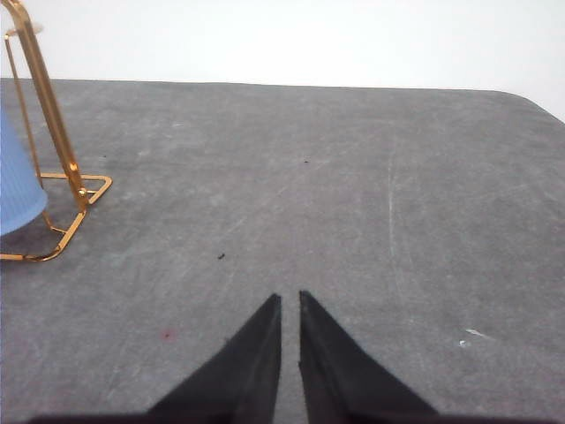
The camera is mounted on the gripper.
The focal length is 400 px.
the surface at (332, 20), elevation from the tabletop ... 10.5 centimetres.
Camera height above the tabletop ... 20.5 centimetres.
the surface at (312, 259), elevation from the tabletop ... 0.0 centimetres.
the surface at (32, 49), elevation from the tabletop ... 13.9 centimetres.
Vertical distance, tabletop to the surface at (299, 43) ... 7.1 centimetres.
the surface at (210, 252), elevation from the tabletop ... 0.0 centimetres.
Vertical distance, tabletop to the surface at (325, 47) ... 6.6 centimetres.
